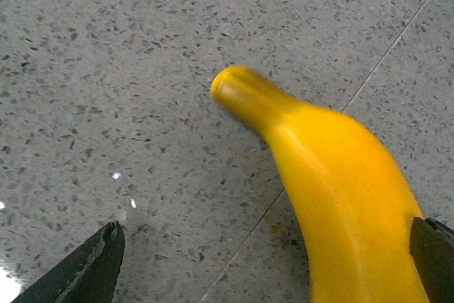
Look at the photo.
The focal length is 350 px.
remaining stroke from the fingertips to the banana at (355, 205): 0.3 inches.
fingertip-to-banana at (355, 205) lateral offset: Right by 1.2 inches.
